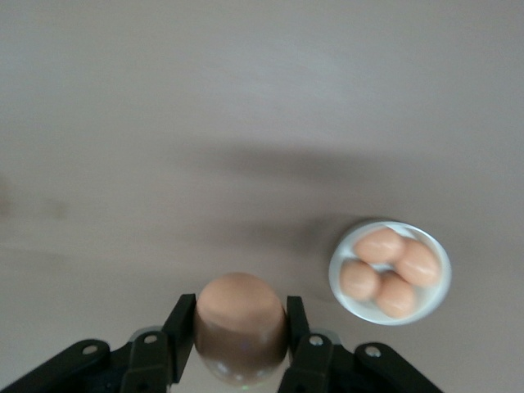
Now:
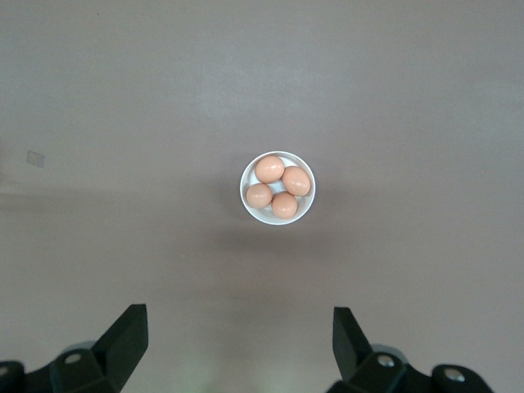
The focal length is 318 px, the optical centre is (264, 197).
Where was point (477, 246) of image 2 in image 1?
out of view
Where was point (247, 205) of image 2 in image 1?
[341, 294]
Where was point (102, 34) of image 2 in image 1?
[137, 42]
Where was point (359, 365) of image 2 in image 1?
on the gripper
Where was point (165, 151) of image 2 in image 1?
[222, 207]
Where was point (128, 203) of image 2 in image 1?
[169, 272]
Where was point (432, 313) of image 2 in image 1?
out of view
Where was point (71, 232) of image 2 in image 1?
[95, 304]
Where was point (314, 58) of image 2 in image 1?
[456, 76]
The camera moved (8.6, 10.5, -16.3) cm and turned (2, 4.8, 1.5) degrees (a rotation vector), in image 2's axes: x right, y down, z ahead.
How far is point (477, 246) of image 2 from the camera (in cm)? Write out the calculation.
Match in image 1: out of view, so can't triangulate
Depth ≈ 57.4 cm
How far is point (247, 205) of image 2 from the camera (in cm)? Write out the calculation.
Match in image 1: (341, 294)
Lens distortion: small
Without the rotation = (341, 294) rotated by (-2, -4.8, -1.5) degrees = (317, 303)
Disparity in y = 303 - 205 = 98 px
Pixels from centre = 303 - 197 = 106 px
Depth = (focal length · move down - pixels from centre · move ahead) / disparity = (318 · 10.5 - 106 · (-16.3)) / 98 = (3339 - (-1727.8)) / 98 = 5066.8 / 98 = 51.7 cm
